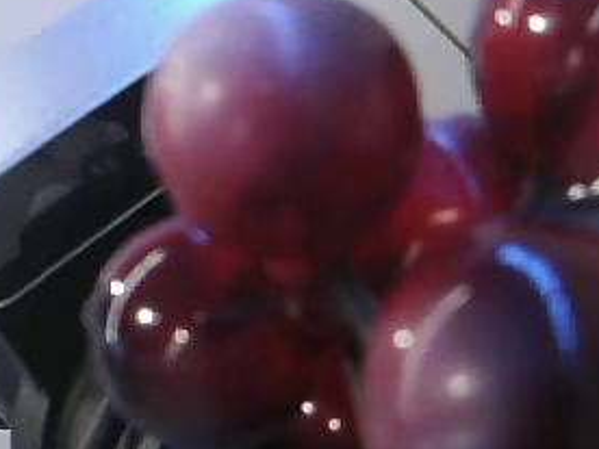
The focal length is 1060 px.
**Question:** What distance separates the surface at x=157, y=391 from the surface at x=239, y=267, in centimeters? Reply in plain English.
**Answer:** The Euclidean distance from the surface at x=157, y=391 to the surface at x=239, y=267 measures 1.2 centimeters.

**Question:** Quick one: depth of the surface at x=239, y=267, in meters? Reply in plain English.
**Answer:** Along the camera's viewing axis, the surface at x=239, y=267 is 0.089 meters out.

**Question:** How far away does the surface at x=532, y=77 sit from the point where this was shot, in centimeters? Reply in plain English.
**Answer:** Seen from the camera, the surface at x=532, y=77 lies at a depth of 8.6 centimeters.

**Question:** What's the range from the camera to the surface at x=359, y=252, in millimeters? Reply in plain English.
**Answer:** The range from the camera to the surface at x=359, y=252 is 87 millimeters.

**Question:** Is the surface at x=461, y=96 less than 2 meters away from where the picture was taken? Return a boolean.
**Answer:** true

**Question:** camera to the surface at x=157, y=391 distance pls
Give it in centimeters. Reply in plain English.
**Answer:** The depth of the surface at x=157, y=391 is 9.0 centimeters.

